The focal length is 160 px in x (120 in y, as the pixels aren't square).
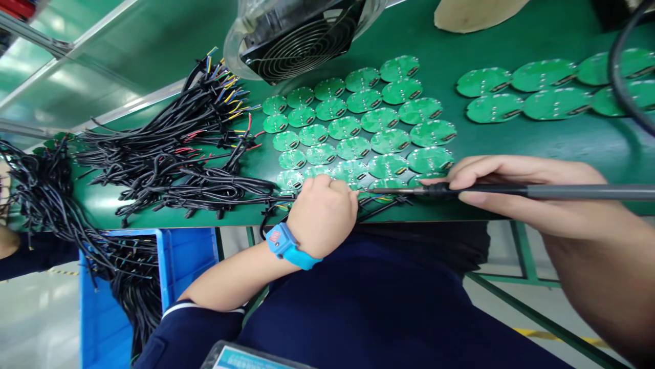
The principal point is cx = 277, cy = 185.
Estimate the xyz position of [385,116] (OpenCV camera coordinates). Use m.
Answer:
(0.145, -0.122, 0.217)

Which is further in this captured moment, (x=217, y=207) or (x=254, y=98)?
(x=254, y=98)

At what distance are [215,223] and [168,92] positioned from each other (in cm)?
41.1

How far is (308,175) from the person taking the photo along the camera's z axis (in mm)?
247

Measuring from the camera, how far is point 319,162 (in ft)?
0.80

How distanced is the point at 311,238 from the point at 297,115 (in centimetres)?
24.1

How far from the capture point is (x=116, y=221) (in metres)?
0.38

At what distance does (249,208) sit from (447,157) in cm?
28.6

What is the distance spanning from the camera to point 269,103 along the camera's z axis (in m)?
0.28

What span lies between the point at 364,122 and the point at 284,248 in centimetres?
23.7

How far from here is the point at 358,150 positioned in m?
0.23

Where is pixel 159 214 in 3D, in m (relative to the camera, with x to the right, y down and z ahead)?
(-0.265, 0.087, 0.364)

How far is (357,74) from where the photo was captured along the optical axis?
0.765ft

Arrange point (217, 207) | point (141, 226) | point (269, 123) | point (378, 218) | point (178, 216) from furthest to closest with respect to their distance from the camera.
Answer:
point (141, 226) > point (178, 216) > point (269, 123) > point (217, 207) > point (378, 218)

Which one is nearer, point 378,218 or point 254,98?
point 378,218

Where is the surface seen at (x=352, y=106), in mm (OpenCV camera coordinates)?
(109, -151, 234)

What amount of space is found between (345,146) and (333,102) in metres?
0.09

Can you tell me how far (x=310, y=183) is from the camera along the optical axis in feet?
0.65

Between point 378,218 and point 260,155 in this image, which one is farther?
point 260,155

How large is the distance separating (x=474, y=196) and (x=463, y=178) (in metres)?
0.02

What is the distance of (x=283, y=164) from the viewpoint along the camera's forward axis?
0.865 ft

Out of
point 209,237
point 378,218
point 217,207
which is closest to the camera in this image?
point 378,218

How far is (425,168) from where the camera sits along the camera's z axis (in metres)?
0.20
